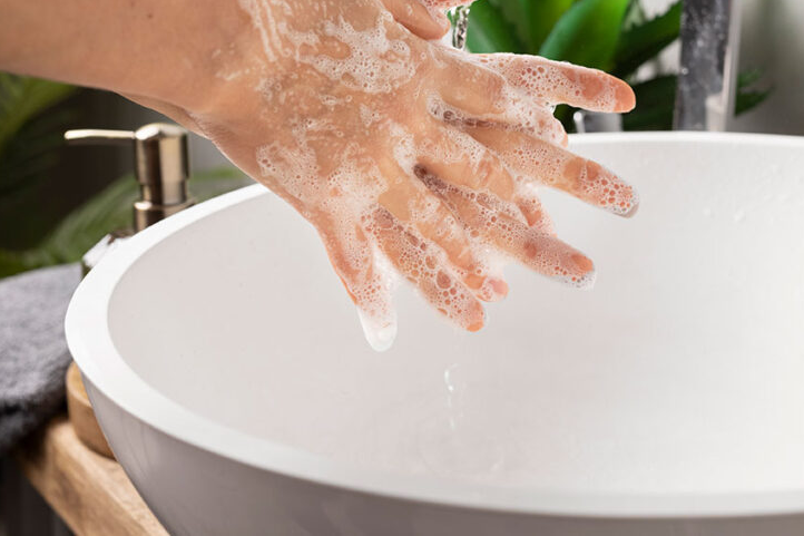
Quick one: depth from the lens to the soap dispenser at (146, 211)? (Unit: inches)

About 34 inches.

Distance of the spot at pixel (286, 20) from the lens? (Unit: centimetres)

64 centimetres.

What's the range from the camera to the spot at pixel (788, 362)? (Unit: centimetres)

80 centimetres, roughly.

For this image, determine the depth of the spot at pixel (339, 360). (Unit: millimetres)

Roughly 768 millimetres.

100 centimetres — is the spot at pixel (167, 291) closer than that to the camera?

yes

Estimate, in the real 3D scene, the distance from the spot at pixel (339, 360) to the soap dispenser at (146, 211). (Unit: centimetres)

Best guess: 15 centimetres.

